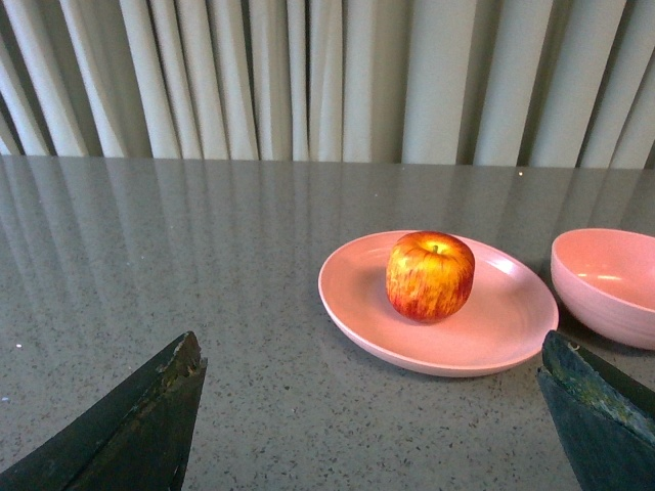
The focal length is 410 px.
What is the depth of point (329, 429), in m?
0.252
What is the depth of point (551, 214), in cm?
54.6
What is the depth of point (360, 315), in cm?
34.2
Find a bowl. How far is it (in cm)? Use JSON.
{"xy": [609, 280], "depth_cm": 38.3}
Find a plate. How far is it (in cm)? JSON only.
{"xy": [491, 332], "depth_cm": 32.6}
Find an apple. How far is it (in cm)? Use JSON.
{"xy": [430, 274], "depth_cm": 30.0}
